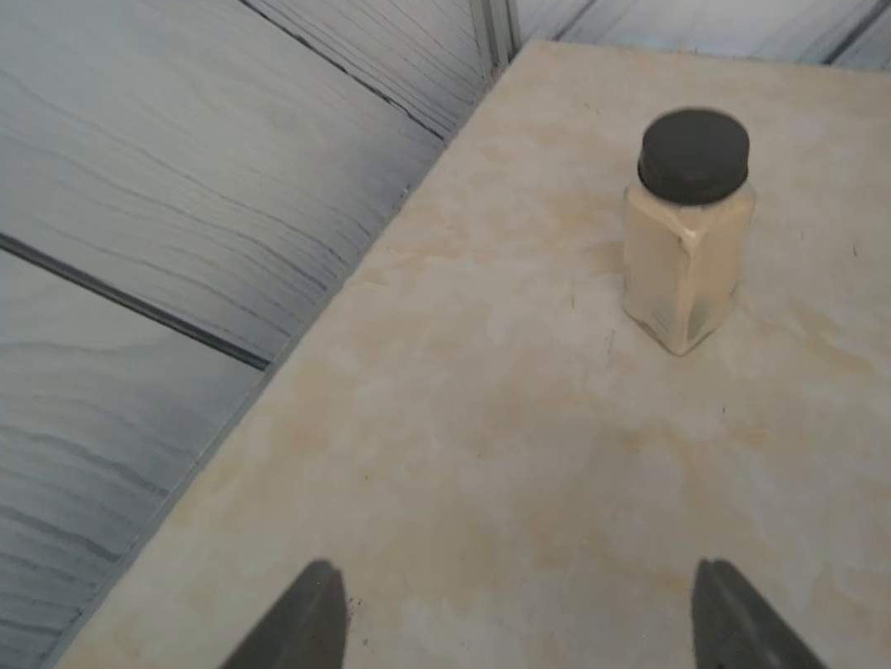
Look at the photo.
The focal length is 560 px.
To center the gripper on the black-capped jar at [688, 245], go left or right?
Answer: right
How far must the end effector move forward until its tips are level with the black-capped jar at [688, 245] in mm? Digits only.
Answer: 130
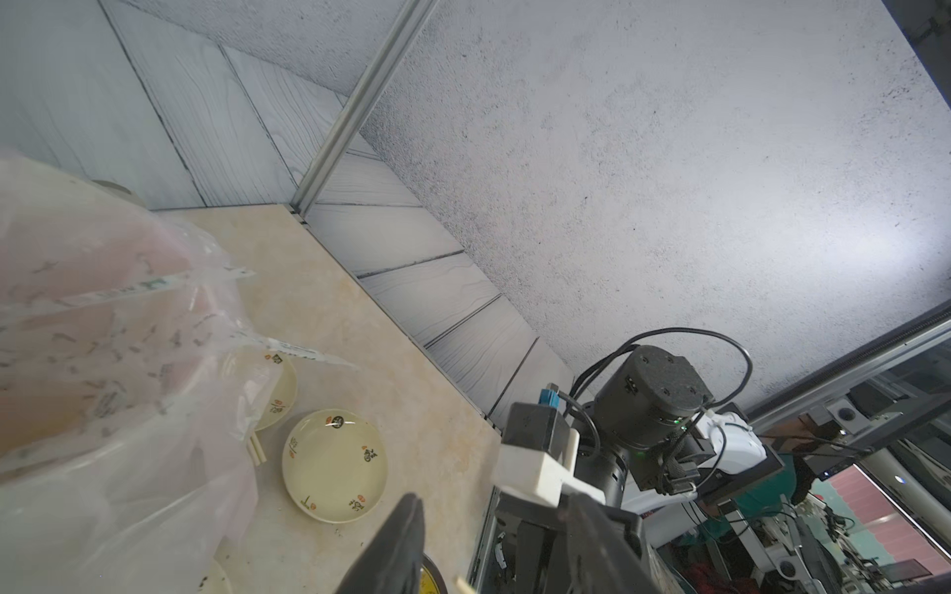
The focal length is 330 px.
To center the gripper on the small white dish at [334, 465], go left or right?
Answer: left
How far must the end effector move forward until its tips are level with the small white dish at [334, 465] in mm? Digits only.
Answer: 260
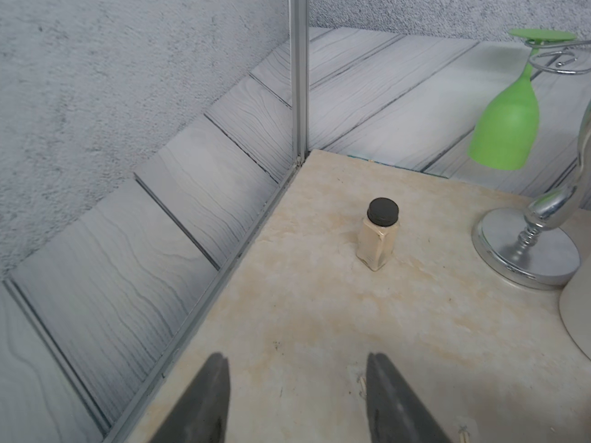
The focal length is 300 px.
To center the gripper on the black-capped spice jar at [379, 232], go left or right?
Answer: right
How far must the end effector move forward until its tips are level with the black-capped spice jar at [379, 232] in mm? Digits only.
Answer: 287
